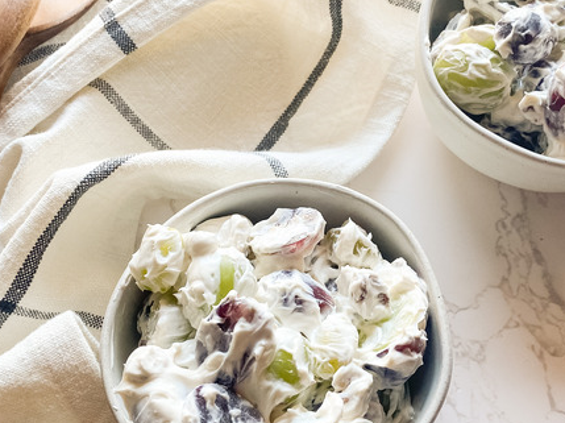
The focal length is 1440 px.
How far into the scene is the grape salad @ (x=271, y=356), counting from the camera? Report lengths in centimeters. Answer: Approx. 42.6cm.
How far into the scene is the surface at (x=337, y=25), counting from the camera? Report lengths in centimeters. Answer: Approx. 54.3cm.
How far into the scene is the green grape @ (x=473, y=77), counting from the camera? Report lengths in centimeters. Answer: Approx. 47.7cm.
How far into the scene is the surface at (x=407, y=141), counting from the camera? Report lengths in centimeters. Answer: Approx. 53.7cm.
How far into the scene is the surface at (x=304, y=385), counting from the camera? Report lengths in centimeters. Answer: Approx. 42.8cm.
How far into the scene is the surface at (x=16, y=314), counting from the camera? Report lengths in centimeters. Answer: Approx. 49.3cm.
